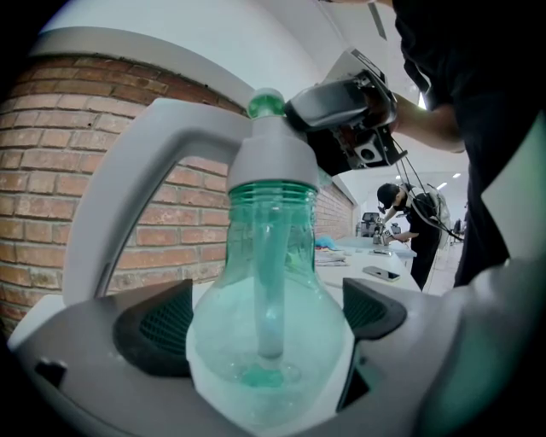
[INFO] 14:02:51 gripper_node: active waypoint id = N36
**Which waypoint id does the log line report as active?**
The active waypoint id is N36.

**Hey, which is nearer the camera, the surface at x=353, y=256 or the green knob at x=266, y=104?**
green knob at x=266, y=104

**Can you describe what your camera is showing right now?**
A clear green-tinted bottle with a grey top and handle sits between my gripper's jaws, with a brick wall on the left and people working by a white table on the right.

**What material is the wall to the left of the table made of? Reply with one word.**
Brick

